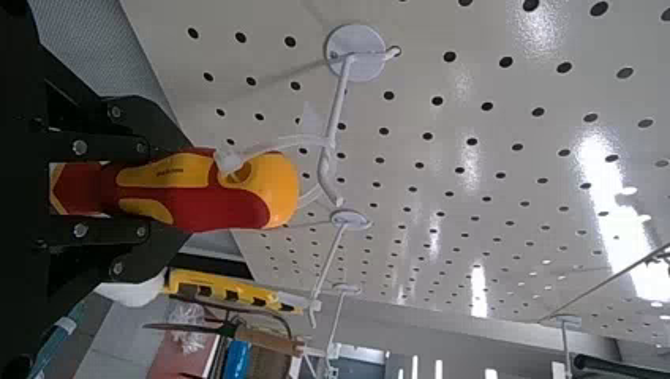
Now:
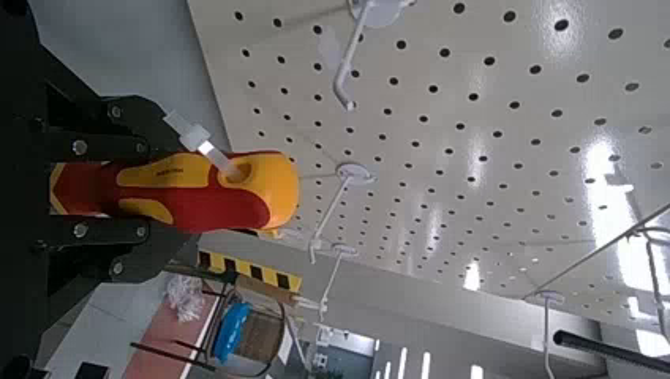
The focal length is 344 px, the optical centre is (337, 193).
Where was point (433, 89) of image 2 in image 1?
[428, 136]
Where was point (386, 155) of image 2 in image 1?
[382, 201]
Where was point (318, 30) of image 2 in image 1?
[296, 86]
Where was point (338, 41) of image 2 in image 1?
[320, 96]
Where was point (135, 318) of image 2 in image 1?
[137, 356]
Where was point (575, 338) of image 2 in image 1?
[598, 362]
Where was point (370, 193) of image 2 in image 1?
[368, 236]
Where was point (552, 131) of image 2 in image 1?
[559, 170]
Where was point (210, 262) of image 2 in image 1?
[211, 290]
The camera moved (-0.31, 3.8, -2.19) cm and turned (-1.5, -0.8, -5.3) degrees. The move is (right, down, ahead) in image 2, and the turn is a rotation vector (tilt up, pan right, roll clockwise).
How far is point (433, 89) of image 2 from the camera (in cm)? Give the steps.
In image 1: (428, 136)
Lens distortion: small
Without the rotation = (428, 136) rotated by (1.5, 0.8, 5.3) degrees = (439, 135)
Parallax in y = 135 − 89 = 46 px
Pixels from centre = 135 − 193 = -58 px
Depth = (focal length × move down − pixels from centre × move ahead) / parallax = (344 × 3.8 − (-58) × (-2.19)) / 46 = (1307.2 − 127.02) / 46 = 1180.18 / 46 = 25.7 cm
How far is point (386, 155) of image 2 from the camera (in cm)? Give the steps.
In image 1: (382, 201)
Lens distortion: small
Without the rotation = (382, 201) rotated by (1.5, 0.8, 5.3) degrees = (386, 196)
Parallax in y = 196 − 155 = 41 px
Pixels from centre = 196 − 193 = 3 px
Depth = (focal length × move down − pixels from centre × move ahead) / parallax = (344 × 3.8 − 3 × (-2.19)) / 41 = (1307.2 − (-6.57)) / 41 = 1313.77 / 41 = 32.0 cm
